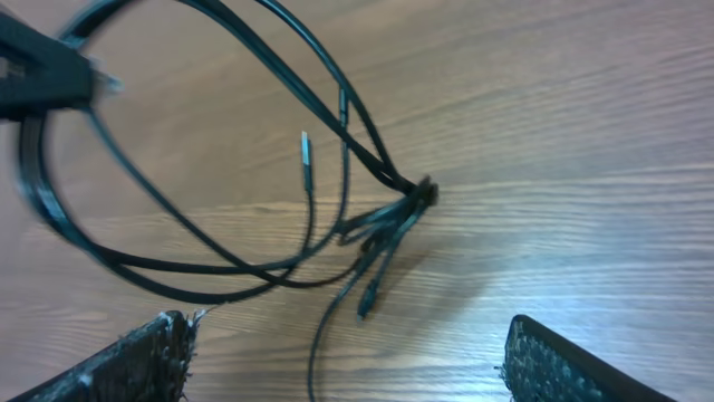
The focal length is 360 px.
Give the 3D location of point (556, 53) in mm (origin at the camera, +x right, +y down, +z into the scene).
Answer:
(217, -157, 386)

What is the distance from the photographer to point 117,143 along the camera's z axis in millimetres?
798

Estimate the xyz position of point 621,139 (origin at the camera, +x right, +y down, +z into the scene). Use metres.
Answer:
(0.234, -0.053, 0.314)

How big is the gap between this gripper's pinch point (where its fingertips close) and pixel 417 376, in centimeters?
24.2

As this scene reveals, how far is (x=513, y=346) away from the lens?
0.301 feet

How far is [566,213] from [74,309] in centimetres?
70.6

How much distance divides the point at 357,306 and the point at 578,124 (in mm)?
272

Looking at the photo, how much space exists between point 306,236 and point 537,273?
0.243 m

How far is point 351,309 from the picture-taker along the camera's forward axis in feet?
1.170

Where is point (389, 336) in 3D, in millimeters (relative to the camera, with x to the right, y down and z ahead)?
(32, 124, 328)

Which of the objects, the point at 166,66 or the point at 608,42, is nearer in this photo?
the point at 608,42

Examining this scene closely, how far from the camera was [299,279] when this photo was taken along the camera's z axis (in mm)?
402

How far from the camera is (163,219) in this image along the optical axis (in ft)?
1.897

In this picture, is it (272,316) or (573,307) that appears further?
(272,316)

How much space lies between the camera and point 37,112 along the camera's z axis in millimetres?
135

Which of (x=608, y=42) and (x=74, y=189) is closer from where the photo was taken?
(x=608, y=42)

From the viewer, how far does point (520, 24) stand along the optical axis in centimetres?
42.8

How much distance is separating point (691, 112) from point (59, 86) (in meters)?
0.424

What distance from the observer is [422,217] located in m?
0.368

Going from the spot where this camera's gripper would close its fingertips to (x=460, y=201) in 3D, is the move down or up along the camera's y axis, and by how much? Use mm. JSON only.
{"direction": "up", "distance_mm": 33}

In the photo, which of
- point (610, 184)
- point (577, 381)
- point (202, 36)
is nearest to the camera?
point (577, 381)

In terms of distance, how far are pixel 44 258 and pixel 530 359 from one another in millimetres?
908

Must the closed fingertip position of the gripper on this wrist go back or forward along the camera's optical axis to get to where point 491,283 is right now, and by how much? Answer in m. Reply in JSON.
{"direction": "forward", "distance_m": 0.214}

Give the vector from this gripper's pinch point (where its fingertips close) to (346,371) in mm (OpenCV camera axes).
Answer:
(-7, 123, 236)

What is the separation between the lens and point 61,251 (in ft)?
2.261

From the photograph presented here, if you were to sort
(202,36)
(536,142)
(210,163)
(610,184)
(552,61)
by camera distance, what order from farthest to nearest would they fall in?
(202,36)
(210,163)
(552,61)
(536,142)
(610,184)

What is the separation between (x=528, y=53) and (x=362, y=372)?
37.8 cm
